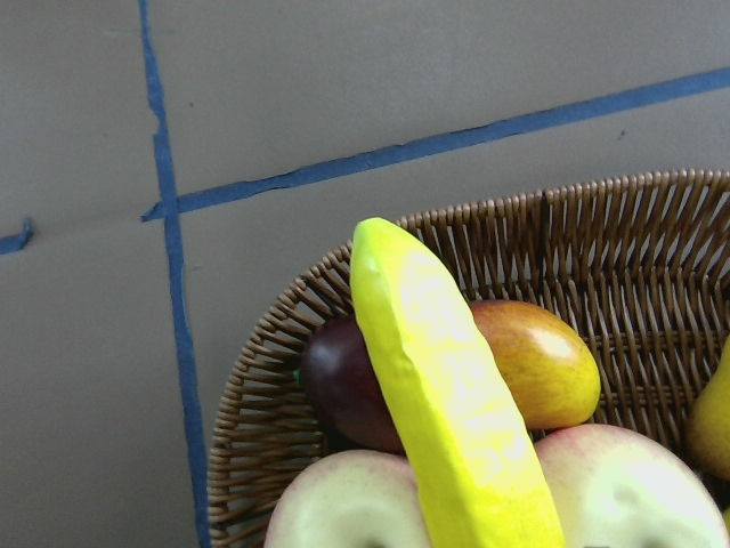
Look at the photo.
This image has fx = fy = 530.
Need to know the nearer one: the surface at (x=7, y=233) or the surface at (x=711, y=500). The surface at (x=711, y=500)
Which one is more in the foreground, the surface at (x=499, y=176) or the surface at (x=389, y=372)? The surface at (x=389, y=372)
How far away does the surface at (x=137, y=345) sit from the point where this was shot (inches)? 11.3in
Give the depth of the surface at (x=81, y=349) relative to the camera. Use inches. 11.5in
